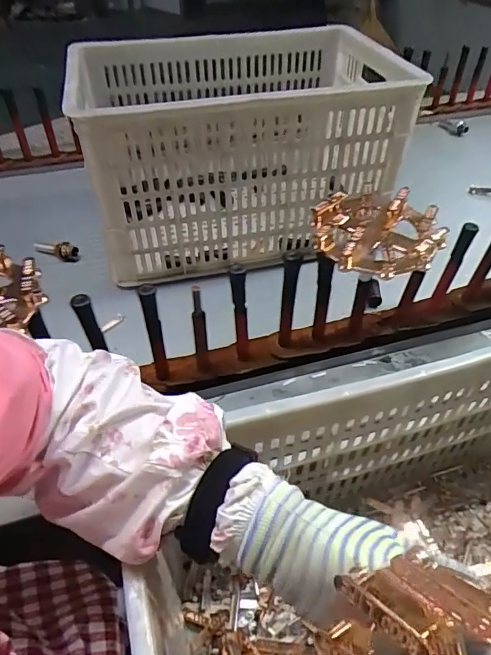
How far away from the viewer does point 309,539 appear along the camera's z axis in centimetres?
27.8

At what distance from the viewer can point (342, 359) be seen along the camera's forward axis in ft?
1.922

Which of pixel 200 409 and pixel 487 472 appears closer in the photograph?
pixel 200 409

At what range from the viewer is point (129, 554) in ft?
0.989

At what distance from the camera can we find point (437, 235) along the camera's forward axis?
45.1cm

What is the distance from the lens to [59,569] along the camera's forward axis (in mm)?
424

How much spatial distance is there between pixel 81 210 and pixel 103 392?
619 mm

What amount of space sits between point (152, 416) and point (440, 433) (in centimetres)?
39.8

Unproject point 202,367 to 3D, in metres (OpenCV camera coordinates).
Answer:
(-0.054, 0.049, 0.558)

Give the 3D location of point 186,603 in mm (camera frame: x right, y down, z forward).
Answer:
(-70, 328, 536)

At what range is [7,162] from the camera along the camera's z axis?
0.841 metres

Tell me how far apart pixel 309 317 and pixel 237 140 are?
39.6 cm

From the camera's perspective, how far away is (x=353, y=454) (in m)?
0.537

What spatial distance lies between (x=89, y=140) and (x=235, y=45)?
1.003ft

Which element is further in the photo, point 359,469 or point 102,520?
point 359,469

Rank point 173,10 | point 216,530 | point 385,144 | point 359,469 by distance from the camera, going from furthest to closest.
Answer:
point 173,10 → point 385,144 → point 359,469 → point 216,530

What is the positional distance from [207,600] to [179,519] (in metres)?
0.304

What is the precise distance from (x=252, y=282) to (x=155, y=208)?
0.192m

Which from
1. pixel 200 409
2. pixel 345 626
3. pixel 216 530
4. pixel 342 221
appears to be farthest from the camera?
pixel 342 221

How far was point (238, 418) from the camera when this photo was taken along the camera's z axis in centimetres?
41.2

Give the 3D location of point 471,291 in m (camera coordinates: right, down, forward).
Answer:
(0.314, -0.050, 0.628)

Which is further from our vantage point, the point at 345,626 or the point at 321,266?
the point at 321,266

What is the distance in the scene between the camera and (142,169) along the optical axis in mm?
545
